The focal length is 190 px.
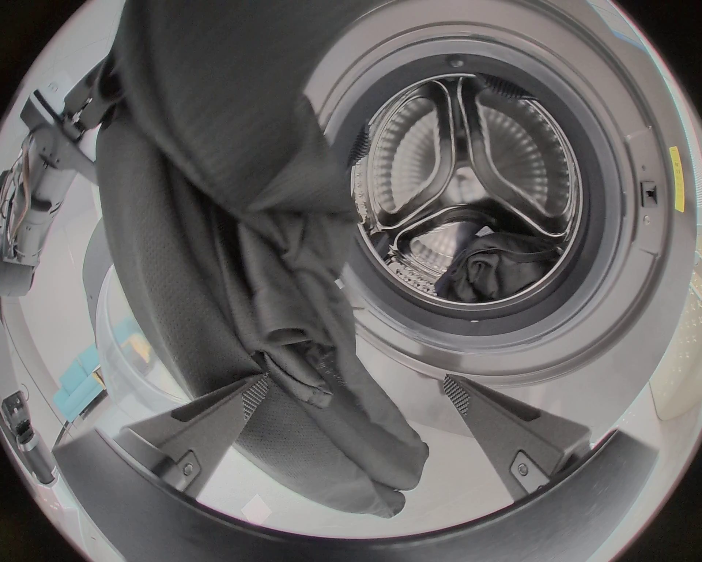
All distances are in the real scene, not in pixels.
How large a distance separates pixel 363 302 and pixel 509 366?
21.1cm

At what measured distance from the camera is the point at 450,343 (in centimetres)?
22.0

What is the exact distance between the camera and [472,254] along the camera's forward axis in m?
0.243

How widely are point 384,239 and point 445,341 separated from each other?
326 millimetres

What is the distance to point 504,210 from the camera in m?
0.317

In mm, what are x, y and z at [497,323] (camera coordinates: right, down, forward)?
(186, 54, 202)

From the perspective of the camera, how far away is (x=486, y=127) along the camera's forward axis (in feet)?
0.852

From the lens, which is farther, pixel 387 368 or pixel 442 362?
pixel 387 368

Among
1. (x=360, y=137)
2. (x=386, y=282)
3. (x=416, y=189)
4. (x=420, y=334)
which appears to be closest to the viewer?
(x=360, y=137)

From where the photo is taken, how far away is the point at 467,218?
0.374 m

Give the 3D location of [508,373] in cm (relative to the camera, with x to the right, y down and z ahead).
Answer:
(19.1, 11.3, 17.6)

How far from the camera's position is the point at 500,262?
22.0cm

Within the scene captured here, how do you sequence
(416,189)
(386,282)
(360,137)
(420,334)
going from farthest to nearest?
(416,189) → (386,282) → (420,334) → (360,137)

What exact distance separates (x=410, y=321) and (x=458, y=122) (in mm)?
402

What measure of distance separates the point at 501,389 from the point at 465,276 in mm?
169

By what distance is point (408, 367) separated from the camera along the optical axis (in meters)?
0.280

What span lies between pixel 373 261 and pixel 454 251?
0.263m

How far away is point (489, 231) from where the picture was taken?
24.5cm

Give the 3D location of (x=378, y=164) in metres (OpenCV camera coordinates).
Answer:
(0.071, -0.304, 0.445)

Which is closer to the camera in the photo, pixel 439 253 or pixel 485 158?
pixel 485 158

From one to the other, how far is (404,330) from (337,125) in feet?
0.864

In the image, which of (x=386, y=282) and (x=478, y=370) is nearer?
(x=478, y=370)

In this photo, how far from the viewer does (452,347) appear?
0.218m
